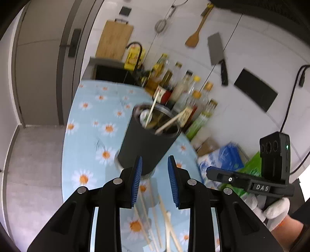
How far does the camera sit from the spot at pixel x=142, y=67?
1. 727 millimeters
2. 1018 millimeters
2
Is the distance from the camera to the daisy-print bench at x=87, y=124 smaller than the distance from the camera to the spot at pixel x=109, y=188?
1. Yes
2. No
2
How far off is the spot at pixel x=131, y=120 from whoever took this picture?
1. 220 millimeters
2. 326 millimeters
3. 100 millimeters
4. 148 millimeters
1
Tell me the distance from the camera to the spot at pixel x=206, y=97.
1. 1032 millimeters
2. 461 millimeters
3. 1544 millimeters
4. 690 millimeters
2
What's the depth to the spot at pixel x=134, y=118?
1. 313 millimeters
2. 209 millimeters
2
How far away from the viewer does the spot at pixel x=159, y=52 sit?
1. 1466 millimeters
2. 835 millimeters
2
